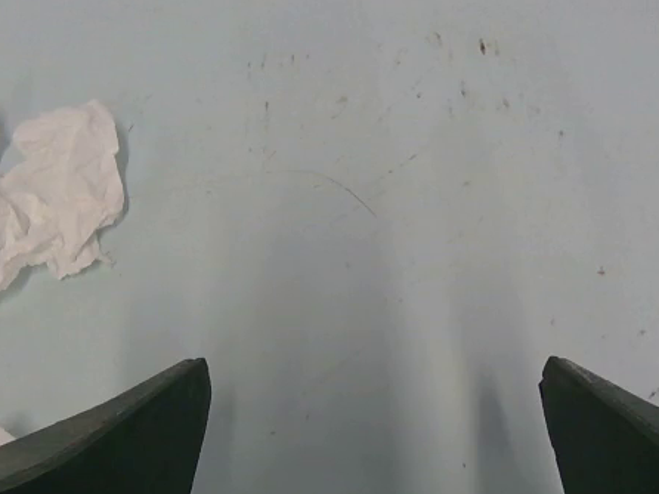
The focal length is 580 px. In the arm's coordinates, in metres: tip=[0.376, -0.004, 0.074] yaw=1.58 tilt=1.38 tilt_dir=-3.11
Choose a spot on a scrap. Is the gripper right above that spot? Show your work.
Scrap: pixel (9, 198)
Spot straight below the gripper: (389, 434)
Error right in the picture ≈ -0.161 m
Error up in the picture ≈ 0.100 m
Picture right, in the arm's axes = (cos(yaw), sin(yaw)) = (cos(1.58), sin(1.58)) = (-0.009, 1.000)
Picture up, in the arm's axes = (-sin(yaw), cos(yaw)) = (-1.000, -0.009)
Move = error right * picture right + error up * picture up = -0.161 * (-0.009, 1.000) + 0.100 * (-1.000, -0.009) = (-0.099, -0.162) m
New position = tip + move = (0.376, -0.004) + (-0.099, -0.162) = (0.277, -0.166) m
Distance to move = sqrt((-0.099)^2 + (-0.162)^2) = 0.190 m
Lined up (within 0.02 m)? 0.190 >= 0.02, so no
